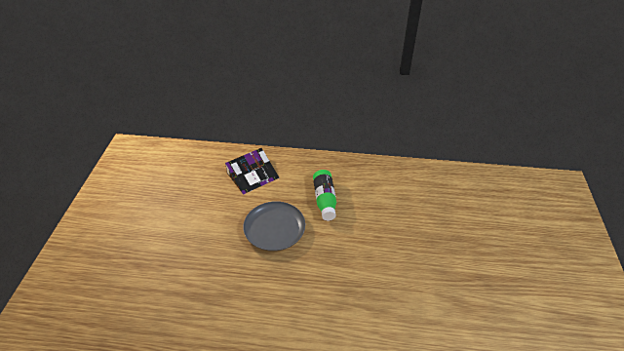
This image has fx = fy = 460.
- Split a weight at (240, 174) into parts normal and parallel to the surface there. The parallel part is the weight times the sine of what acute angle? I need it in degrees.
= 23
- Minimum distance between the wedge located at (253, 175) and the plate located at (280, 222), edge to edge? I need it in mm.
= 65
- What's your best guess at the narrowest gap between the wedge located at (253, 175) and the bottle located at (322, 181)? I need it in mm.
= 84
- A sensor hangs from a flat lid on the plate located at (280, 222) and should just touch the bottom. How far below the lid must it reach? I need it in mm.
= 13
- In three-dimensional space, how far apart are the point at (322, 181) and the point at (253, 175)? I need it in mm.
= 173
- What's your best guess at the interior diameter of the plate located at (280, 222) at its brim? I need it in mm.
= 131
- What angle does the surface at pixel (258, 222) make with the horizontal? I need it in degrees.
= 1
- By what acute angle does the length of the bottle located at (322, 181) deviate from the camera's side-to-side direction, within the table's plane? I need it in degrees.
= 84
